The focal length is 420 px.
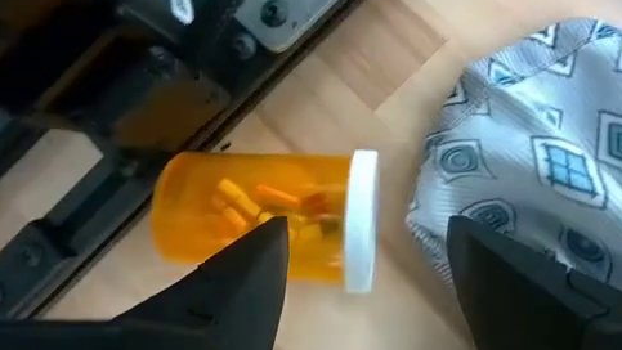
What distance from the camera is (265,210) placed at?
0.126 metres

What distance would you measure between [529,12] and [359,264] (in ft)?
0.367

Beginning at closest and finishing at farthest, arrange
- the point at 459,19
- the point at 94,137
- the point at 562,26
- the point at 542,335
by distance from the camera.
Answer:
the point at 542,335, the point at 94,137, the point at 562,26, the point at 459,19

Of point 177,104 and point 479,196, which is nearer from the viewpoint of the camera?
point 177,104

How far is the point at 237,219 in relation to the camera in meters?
0.128

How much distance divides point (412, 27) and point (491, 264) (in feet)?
0.334

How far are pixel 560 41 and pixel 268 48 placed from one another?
0.095 metres

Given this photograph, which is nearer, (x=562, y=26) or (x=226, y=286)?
(x=226, y=286)

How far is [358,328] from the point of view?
15.7cm

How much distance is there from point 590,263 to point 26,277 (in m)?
0.180

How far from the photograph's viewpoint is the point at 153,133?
0.108 metres

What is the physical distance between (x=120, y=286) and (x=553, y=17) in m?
0.195

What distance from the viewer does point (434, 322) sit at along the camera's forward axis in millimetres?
153

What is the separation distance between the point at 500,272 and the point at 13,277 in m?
0.153

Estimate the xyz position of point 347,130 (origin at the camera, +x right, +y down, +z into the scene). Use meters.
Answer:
(0.014, -0.017, 0.156)

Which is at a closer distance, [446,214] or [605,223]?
[605,223]

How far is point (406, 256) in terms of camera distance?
154mm

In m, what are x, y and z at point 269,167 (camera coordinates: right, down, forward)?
(-0.013, -0.002, 0.130)

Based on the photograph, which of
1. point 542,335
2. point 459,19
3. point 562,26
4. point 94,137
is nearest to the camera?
point 542,335

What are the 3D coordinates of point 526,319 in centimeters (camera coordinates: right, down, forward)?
(3.7, 2.5, 7.0)

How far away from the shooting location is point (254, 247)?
85 mm

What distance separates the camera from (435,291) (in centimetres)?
15.3

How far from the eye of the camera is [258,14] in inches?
5.22
